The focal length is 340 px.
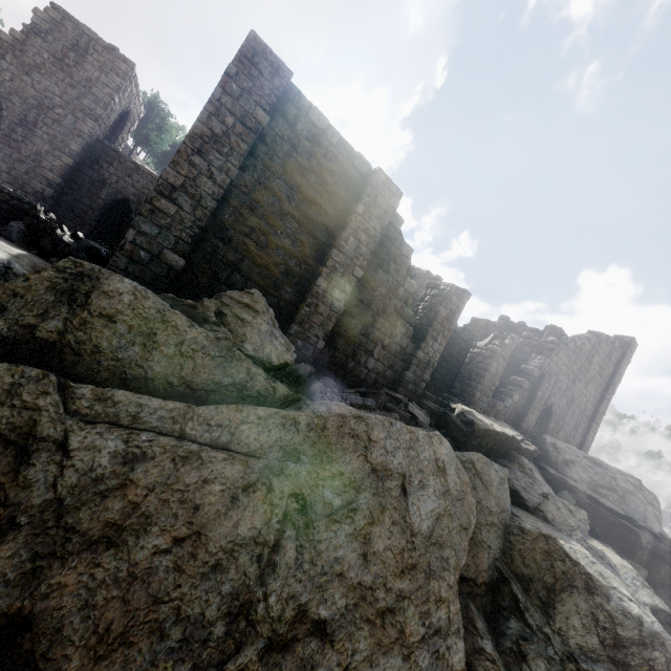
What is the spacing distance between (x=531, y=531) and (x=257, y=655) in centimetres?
730

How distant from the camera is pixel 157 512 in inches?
189

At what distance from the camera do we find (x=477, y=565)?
8.06 metres

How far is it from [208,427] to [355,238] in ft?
24.2

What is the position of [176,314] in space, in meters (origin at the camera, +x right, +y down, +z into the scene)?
(-3.12, -0.42, 6.60)

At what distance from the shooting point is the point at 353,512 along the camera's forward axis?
20.4 feet

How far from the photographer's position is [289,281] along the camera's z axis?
33.4 feet

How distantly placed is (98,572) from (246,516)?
1.95 meters

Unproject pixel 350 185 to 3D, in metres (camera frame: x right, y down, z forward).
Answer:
(0.48, -4.75, 10.59)

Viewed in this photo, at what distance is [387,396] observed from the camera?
37.1 feet

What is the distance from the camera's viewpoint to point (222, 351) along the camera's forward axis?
6867mm

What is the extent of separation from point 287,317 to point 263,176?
3.99 m

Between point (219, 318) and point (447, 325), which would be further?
point (447, 325)

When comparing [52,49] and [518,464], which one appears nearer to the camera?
[518,464]

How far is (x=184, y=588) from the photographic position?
15.3 ft

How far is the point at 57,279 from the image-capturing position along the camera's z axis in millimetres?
5879

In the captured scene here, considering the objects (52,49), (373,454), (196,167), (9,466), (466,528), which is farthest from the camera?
(52,49)

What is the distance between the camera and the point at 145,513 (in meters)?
4.73

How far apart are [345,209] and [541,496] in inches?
446

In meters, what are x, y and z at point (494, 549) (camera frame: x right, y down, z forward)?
(4.02, 5.43, 8.49)

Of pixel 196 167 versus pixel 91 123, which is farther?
pixel 91 123

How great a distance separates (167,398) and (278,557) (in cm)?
333

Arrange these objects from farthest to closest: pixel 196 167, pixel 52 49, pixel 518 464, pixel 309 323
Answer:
pixel 52 49 > pixel 518 464 > pixel 309 323 > pixel 196 167
